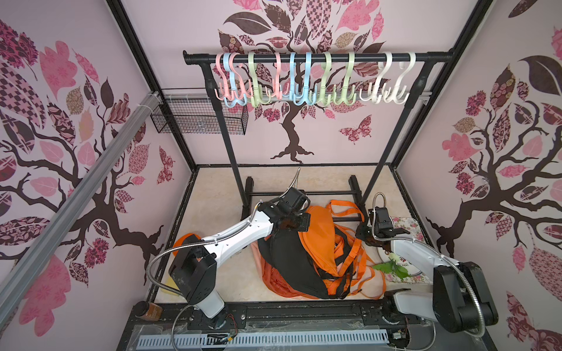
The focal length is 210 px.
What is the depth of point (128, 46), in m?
0.759
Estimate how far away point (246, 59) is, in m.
0.512
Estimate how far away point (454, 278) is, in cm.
43.6
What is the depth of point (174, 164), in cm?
109.1
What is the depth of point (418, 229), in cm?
96.2
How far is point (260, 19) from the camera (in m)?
0.740
